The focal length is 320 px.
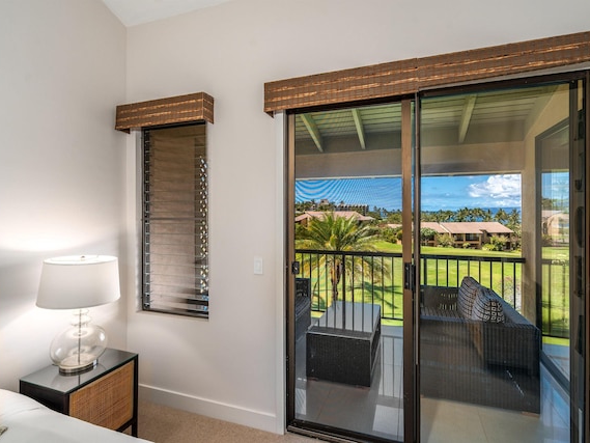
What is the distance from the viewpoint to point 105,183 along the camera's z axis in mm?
2475

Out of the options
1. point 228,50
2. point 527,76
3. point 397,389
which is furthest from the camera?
point 228,50

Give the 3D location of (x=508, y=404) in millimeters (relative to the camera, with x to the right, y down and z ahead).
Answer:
(1148, 979, 1665)

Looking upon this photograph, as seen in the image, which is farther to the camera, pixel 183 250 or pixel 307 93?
pixel 183 250

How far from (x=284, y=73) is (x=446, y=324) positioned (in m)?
1.87

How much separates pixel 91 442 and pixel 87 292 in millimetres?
852

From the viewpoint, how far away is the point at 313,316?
6.98ft

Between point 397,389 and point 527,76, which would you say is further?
point 397,389

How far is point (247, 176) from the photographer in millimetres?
2225

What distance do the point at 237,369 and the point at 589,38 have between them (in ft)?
9.03

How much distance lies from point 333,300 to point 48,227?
1911mm

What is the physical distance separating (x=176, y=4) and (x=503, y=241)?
2.74 metres

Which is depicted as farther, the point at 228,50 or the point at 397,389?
the point at 228,50

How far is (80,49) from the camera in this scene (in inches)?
90.3

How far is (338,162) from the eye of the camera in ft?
6.70

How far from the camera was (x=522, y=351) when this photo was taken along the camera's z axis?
1629mm

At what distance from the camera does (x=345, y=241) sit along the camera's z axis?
2056 mm

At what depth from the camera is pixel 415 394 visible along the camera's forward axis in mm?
1844

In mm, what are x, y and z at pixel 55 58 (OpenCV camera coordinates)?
(-1582, -1078, 2139)

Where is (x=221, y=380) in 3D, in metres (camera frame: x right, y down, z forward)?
(-0.53, 1.15, 2.31)

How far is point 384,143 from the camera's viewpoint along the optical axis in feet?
6.33

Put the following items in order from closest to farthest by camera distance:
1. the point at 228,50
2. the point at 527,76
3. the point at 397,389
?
the point at 527,76
the point at 397,389
the point at 228,50

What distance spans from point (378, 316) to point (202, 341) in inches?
51.7
